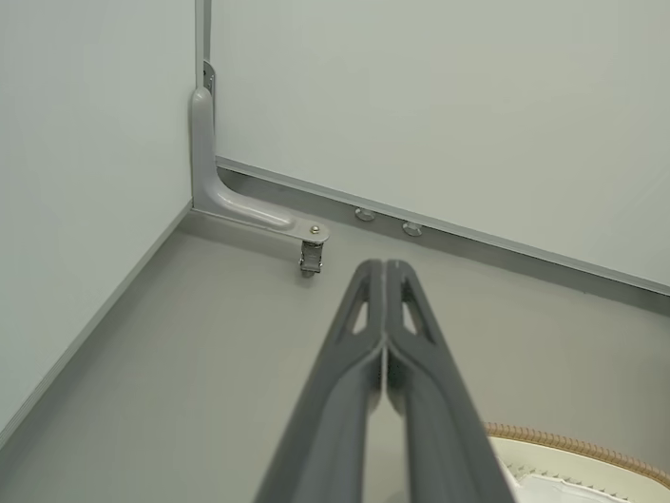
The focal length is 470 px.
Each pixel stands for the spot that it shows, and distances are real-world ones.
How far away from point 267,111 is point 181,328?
351 millimetres

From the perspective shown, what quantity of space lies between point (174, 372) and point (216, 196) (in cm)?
25.3

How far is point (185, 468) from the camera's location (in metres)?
0.512

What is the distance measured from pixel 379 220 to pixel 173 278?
15.47 inches

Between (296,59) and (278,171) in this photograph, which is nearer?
(296,59)

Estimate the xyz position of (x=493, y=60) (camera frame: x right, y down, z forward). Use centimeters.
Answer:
(21.9, -26.3, 61.6)

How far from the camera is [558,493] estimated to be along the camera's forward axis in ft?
1.501

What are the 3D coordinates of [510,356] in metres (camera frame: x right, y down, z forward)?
(0.275, 0.161, 0.700)

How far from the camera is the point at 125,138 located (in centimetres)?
48.5

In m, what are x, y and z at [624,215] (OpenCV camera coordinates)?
(0.472, -0.059, 0.713)

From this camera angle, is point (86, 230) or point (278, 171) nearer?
point (86, 230)

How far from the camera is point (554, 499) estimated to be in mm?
460

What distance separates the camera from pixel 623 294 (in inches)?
33.84

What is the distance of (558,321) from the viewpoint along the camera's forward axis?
77.6cm

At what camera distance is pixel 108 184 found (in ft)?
1.575

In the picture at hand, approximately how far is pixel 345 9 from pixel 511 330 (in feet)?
1.785

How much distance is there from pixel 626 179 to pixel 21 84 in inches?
29.60

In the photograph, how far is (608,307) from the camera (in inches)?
32.55

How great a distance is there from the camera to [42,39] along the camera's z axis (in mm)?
334

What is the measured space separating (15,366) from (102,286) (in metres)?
0.126

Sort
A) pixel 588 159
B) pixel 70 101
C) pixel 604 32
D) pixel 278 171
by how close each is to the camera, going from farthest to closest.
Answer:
pixel 278 171 → pixel 588 159 → pixel 604 32 → pixel 70 101

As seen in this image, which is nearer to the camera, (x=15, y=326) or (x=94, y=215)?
(x=15, y=326)

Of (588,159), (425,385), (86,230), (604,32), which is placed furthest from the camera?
(588,159)
